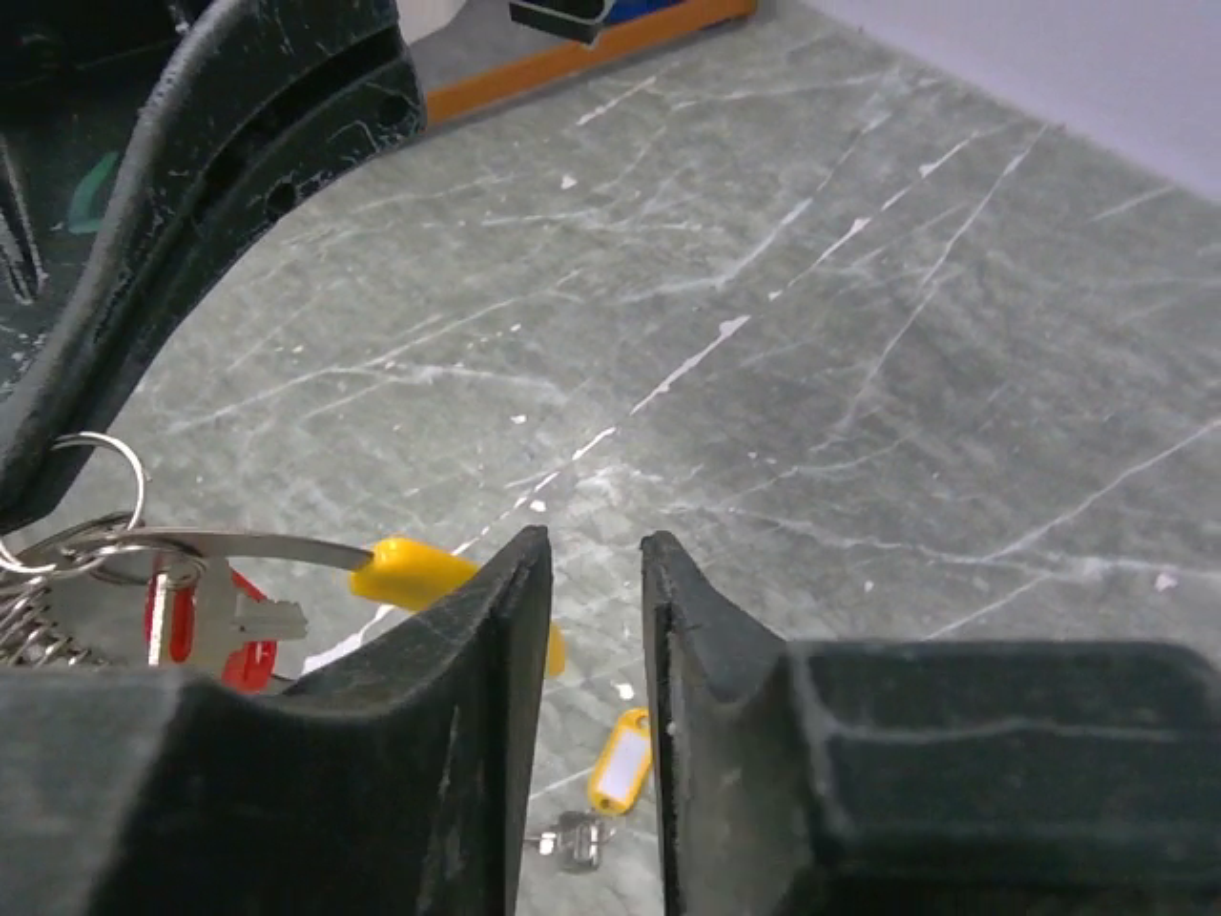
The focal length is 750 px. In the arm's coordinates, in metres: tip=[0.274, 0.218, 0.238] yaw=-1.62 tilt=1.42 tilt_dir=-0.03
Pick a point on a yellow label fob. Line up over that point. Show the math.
Yellow label fob: at (622, 762)
Spot straight below the gripper: (670, 744)
Error right in the picture ≈ -0.022 m
Error up in the picture ≈ -0.008 m
Picture right, in the arm's axes = (cos(yaw), sin(yaw)) = (cos(-1.62), sin(-1.62)) = (-0.049, -0.999)
Picture up, in the arm's axes = (-sin(yaw), cos(yaw)) = (0.999, -0.049)
Move = error right × picture right + error up × picture up = -0.022 × (-0.049, -0.999) + (-0.008) × (0.999, -0.049) = (-0.007, 0.022) m
Goal = tip + move = (0.274, 0.218) + (-0.007, 0.022) = (0.267, 0.240) m
Distance to move = √((-0.007)² + 0.022²) = 0.023 m
Lined up already (within 0.02 m)? 0.023 ≥ 0.02, so no
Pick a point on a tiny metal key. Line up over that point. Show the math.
Tiny metal key: at (569, 838)
Spot straight below the gripper: (670, 744)
Error right in the picture ≈ -0.045 m
Error up in the picture ≈ -0.039 m
Picture right, in the arm's axes = (cos(yaw), sin(yaw)) = (cos(-1.62), sin(-1.62)) = (-0.049, -0.999)
Picture up, in the arm's axes = (-sin(yaw), cos(yaw)) = (0.999, -0.049)
Move = error right × picture right + error up × picture up = -0.045 × (-0.049, -0.999) + (-0.039) × (0.999, -0.049) = (-0.037, 0.047) m
Goal = tip + move = (0.274, 0.218) + (-0.037, 0.047) = (0.237, 0.265) m
Distance to move = √((-0.037)² + 0.047²) = 0.060 m
Lined up already (within 0.02 m)? 0.060 ≥ 0.02, so no
